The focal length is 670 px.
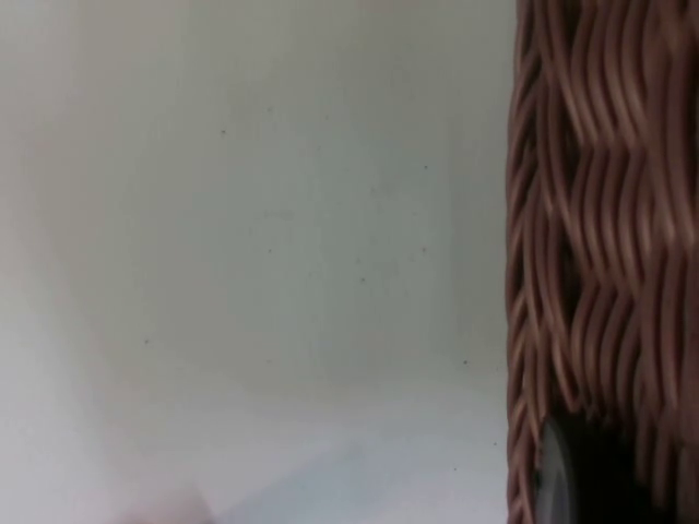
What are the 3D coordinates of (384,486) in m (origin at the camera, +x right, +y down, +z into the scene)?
(0.012, 0.083, 0.262)

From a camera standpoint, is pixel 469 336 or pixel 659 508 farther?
pixel 469 336

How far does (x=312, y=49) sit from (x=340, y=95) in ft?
0.06

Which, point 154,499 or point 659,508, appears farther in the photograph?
point 154,499

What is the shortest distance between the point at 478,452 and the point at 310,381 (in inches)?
3.29

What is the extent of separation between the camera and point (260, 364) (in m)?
0.23

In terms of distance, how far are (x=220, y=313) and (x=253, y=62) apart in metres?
0.08

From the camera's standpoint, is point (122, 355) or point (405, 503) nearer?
point (122, 355)

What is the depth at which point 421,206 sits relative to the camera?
246mm

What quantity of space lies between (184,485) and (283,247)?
88 millimetres

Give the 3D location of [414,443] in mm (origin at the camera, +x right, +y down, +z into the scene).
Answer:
(24, 67, 264)

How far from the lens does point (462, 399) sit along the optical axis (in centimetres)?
26.9

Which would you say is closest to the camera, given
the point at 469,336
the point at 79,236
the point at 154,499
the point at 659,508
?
the point at 659,508

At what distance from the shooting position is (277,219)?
0.23m

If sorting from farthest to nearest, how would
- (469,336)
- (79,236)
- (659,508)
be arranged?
(469,336) > (79,236) > (659,508)

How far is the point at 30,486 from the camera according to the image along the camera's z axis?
210 millimetres

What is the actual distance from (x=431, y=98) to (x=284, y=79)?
5.5cm

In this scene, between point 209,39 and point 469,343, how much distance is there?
0.15 metres

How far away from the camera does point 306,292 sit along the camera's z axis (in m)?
0.23

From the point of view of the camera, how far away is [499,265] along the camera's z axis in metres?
0.26

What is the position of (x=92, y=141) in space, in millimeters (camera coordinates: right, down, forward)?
(-77, -39, 199)

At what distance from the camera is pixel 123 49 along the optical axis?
198 millimetres

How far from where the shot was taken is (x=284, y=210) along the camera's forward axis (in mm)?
226
